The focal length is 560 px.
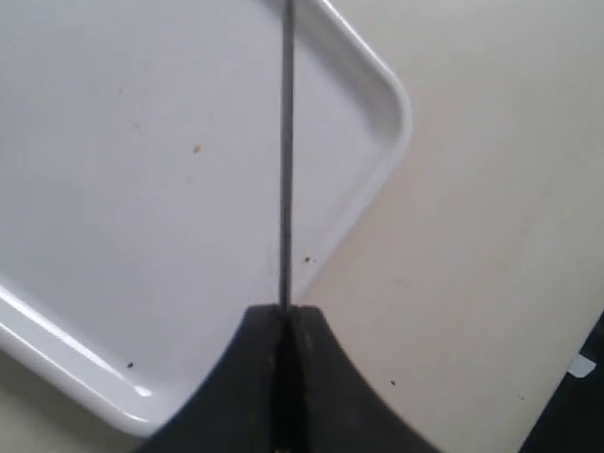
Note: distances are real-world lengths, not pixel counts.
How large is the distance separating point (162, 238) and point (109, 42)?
8.3 cm

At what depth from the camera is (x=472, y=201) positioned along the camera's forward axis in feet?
0.978

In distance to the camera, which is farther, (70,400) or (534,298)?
(534,298)

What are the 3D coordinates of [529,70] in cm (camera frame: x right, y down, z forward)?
(12.5, -8.6, 31.1)

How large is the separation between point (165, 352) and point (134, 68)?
118mm

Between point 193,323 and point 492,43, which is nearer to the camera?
point 193,323

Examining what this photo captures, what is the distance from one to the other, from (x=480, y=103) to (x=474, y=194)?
0.159 ft

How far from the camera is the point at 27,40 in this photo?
21.0 centimetres

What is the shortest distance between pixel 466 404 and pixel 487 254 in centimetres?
7.8

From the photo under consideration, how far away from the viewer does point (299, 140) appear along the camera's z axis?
0.256m

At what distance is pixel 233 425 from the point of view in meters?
0.074

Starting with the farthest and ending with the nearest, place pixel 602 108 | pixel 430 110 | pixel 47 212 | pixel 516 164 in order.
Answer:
pixel 602 108, pixel 516 164, pixel 430 110, pixel 47 212

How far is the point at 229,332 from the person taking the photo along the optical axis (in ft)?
0.806

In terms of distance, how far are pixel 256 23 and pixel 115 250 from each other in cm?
11.7

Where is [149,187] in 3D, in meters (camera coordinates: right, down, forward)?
(-0.063, -0.016, 0.230)

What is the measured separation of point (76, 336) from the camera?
0.721ft

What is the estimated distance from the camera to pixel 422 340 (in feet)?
0.944

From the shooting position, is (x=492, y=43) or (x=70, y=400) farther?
(x=492, y=43)

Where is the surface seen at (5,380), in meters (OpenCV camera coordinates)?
(-0.112, 0.058, 0.212)

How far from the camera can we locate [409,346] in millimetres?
284

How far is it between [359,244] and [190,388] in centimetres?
10.1

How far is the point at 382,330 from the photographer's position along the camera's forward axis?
0.278 m

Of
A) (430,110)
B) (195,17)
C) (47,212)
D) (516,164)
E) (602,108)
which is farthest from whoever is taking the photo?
(602,108)
